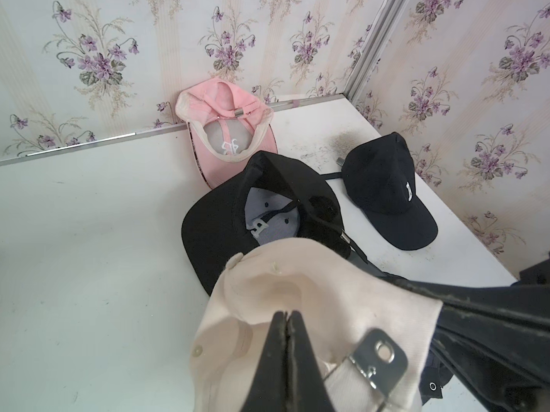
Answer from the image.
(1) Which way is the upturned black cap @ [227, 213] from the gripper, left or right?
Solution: Left
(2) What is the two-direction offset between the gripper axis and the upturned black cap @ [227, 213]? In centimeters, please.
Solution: 10 cm to the left, then 14 cm down
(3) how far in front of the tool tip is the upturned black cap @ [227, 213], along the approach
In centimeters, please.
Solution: 28 cm
